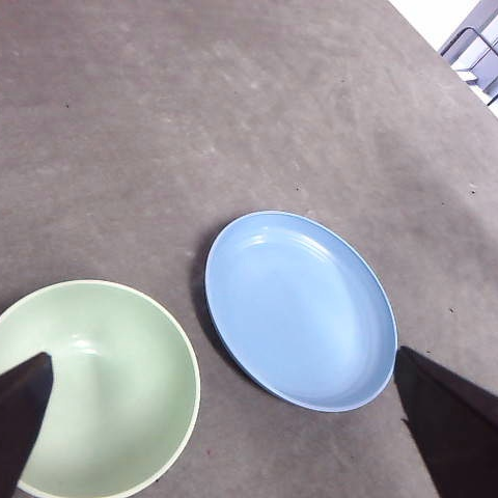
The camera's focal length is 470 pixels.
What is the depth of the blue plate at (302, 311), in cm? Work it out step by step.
True size ≈ 19.6 cm
Edge pixels: (221, 231), (380, 391)
Size in pixels = √((380 − 221)² + (391 − 231)²) = 226 px
Distance from the camera = focal length × true size / size in pixels = 470 × 19.6 / 226 = 40.8 cm
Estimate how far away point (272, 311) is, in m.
0.428
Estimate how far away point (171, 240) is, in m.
0.433
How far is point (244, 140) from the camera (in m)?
0.557
